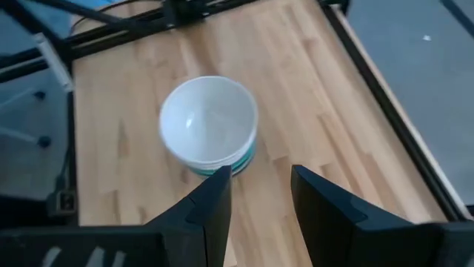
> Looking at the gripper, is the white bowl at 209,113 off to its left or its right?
Left
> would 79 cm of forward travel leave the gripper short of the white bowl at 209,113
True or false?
False
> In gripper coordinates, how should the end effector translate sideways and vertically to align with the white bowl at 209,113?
Left 6.8 cm / down 6.5 cm
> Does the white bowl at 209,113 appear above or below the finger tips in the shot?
Above
